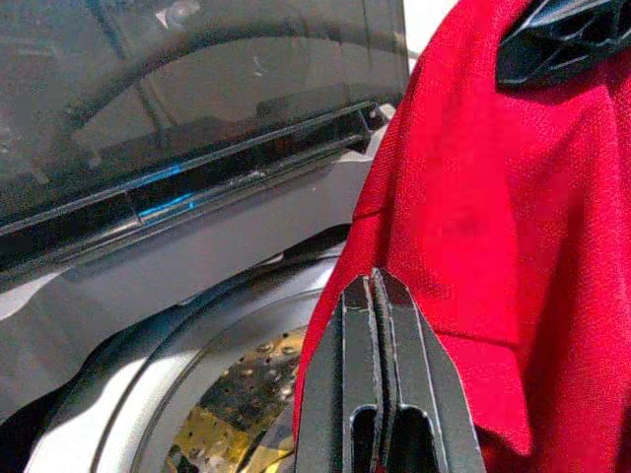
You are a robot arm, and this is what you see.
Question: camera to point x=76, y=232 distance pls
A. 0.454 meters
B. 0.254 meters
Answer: B.

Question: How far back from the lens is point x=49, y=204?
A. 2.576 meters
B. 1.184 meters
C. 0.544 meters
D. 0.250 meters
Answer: D.

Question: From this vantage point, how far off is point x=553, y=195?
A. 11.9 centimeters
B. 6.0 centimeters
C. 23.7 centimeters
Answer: A.

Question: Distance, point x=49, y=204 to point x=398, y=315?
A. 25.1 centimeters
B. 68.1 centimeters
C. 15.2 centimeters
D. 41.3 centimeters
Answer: A.

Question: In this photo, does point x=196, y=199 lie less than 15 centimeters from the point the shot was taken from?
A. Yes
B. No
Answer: B.

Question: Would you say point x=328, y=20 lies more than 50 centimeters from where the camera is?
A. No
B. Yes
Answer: A.

